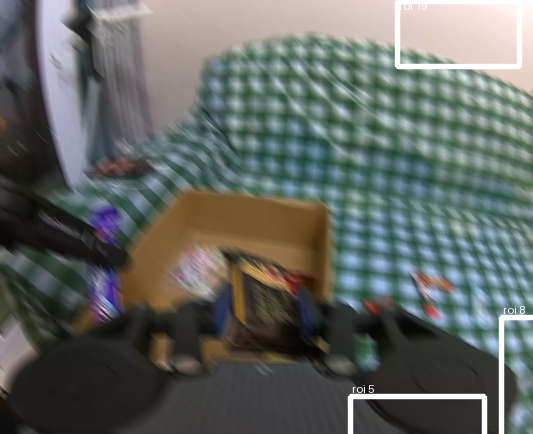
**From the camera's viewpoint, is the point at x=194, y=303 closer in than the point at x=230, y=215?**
Yes.

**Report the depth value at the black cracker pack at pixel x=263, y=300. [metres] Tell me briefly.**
The depth is 0.129 m.

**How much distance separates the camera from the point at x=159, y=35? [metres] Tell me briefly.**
0.810 m from the camera.

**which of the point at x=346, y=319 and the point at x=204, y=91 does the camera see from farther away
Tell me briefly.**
I'd go with the point at x=204, y=91.

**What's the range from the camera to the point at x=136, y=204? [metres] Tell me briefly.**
0.445 m, roughly.

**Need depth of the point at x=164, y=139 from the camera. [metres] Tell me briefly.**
The depth is 0.621 m.

